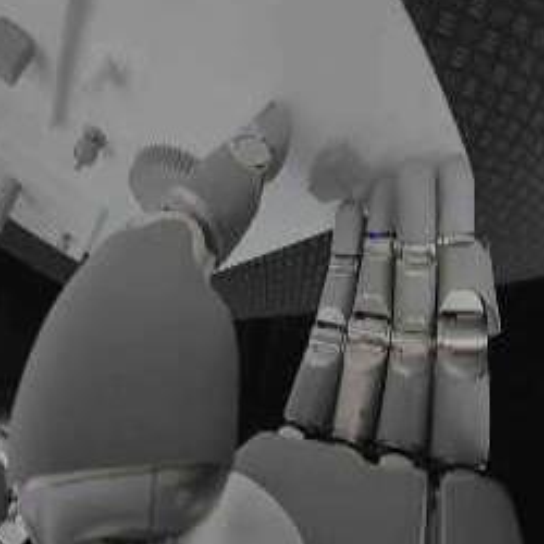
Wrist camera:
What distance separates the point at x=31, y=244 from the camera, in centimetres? 38.8 cm
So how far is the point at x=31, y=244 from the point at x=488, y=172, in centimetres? 56.7 cm
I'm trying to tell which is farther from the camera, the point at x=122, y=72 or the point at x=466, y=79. the point at x=122, y=72
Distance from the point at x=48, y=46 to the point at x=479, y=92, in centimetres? 17.4 cm
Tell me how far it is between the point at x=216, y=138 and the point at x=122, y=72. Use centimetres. 5.0 cm
